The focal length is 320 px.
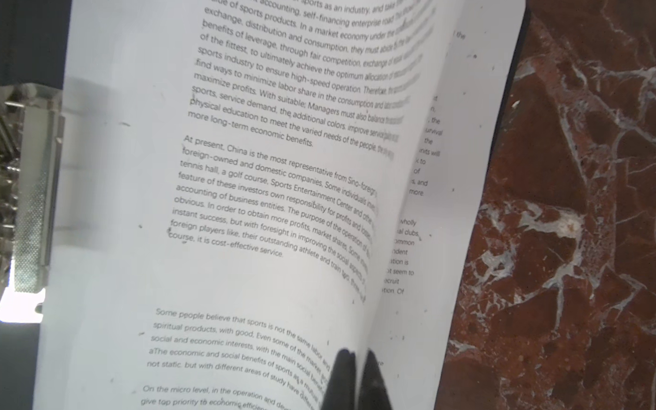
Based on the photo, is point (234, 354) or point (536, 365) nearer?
point (234, 354)

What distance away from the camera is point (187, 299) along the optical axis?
16.8 cm

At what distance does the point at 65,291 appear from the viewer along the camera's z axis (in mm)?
160

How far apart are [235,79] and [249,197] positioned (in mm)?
53

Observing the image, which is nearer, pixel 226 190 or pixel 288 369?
pixel 226 190

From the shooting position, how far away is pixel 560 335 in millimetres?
216

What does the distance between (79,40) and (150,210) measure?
0.243 ft

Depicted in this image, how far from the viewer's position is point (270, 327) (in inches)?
6.98

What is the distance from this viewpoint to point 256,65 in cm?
15.1

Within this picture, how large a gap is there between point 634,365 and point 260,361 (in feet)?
0.91

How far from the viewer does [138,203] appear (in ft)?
0.51

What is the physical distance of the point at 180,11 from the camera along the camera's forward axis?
0.468 ft

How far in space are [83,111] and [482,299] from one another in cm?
23.3

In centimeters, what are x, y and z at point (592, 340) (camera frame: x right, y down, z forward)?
(19.1, 9.1, 22.1)

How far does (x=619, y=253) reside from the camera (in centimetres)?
21.1

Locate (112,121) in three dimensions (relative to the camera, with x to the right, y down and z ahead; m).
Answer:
(-0.096, -0.036, 0.148)

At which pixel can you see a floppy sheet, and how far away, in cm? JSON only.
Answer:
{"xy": [254, 142], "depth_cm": 15.7}
